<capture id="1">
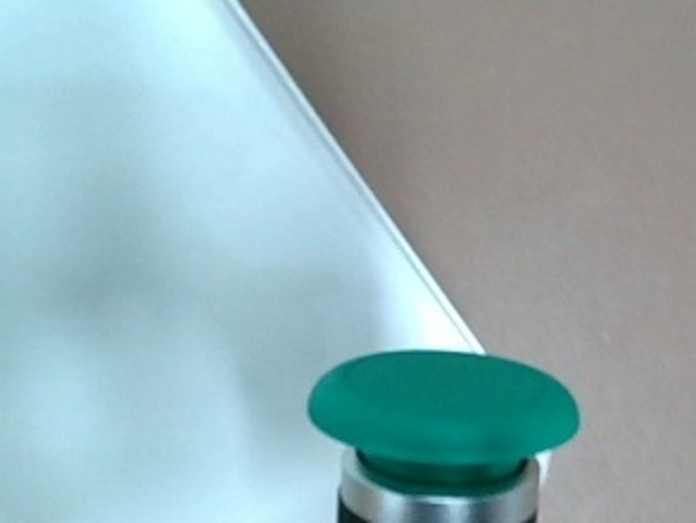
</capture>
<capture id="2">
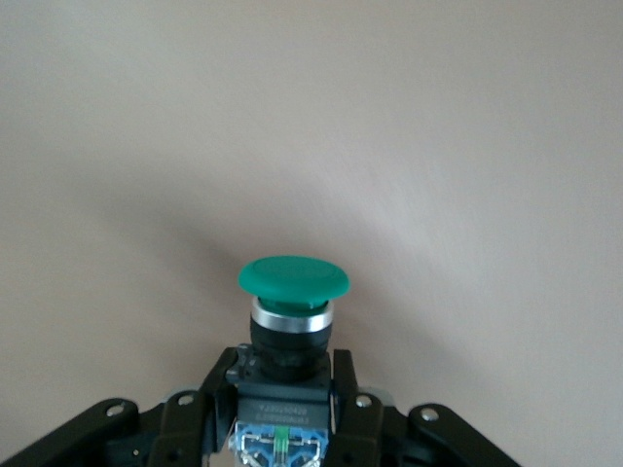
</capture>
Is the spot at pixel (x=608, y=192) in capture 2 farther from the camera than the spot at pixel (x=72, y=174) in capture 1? No.
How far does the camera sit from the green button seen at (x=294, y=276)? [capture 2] 13.4 cm.
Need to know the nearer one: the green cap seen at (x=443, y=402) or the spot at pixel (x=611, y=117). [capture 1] The green cap seen at (x=443, y=402).
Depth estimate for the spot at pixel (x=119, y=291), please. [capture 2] 21.7 cm.
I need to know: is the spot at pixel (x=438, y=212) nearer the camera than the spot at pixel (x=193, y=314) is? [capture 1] No.
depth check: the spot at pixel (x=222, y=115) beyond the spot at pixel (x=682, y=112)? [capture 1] No.
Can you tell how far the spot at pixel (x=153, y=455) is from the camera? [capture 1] 27.3 cm.
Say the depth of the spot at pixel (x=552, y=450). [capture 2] 20.5 cm.
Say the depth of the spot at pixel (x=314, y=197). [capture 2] 20.8 cm.
